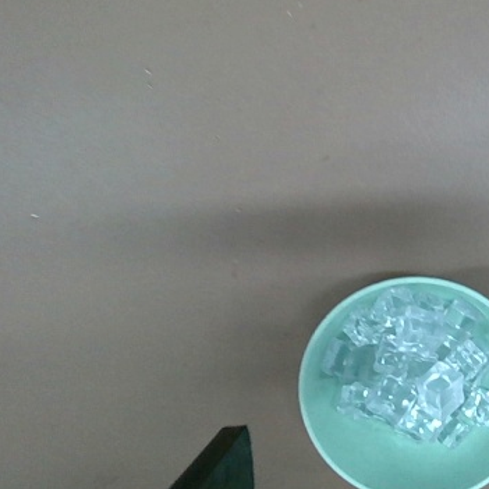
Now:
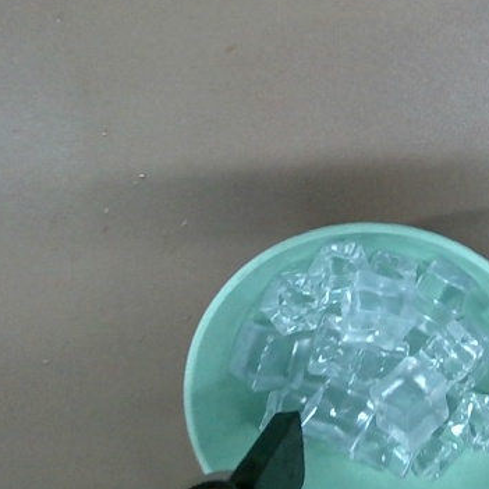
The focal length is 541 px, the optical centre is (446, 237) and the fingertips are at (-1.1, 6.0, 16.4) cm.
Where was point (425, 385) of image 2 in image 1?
[449, 380]
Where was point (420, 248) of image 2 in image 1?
[446, 291]
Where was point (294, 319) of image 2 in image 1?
[365, 337]
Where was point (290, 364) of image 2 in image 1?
[361, 366]
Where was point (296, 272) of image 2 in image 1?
[367, 305]
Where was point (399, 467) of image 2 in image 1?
[429, 436]
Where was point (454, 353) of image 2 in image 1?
[469, 359]
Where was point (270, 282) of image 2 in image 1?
[350, 311]
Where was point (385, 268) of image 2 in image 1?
[424, 304]
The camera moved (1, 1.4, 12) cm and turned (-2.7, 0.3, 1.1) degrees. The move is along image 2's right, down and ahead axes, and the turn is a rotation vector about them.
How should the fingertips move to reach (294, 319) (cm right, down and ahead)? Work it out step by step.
Same point in image 1: (365, 337)
Lens distortion: small
Corrected for the turn = (365, 337) rotated by (2.7, -0.3, -1.1) degrees = (364, 312)
Disparity in x = 364 - 294 = 70 px
Pixels from centre = 364 - 446 = -82 px
Depth = (focal length * move right - pixels from centre * move ahead) / disparity = (541 * 1 - (-82) * 12) / 70 = (541 - (-984)) / 70 = 1525 / 70 = 21.8 cm
Right of the camera = (x - centre x) * depth / focal length = (294 - 446) * 21.8 / 541 = -6.1 cm
Down from the camera = (y - centre y) * depth / focal length = (319 - 237) * 21.8 / 541 = 3.3 cm
From the fingertips = (right, down, depth) - fingertips = (-6.1, 3.3, 21.8) - (-1.1, 6.0, 16.4) = (-5.0, -2.7, 5.4) cm
Between the fingers? no
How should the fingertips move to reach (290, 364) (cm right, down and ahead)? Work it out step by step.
Same point in image 1: (361, 366)
Lens distortion: small
Corrected for the turn = (361, 366) rotated by (2.7, -0.3, -1.1) degrees = (361, 341)
Disparity in x = 361 - 290 = 71 px
Pixels from centre = 361 - 446 = -85 px
Depth = (focal length * move right - pixels from centre * move ahead) / disparity = (541 * 1 - (-85) * 12) / 71 = (541 - (-1020)) / 71 = 1561 / 71 = 22.0 cm
Right of the camera = (x - centre x) * depth / focal length = (290 - 446) * 22.0 / 541 = -6.3 cm
Down from the camera = (y - centre y) * depth / focal length = (364 - 237) * 22.0 / 541 = 5.2 cm
From the fingertips = (right, down, depth) - fingertips = (-6.3, 5.2, 22.0) - (-1.1, 6.0, 16.4) = (-5.2, -0.8, 5.6) cm
Between the fingers? no
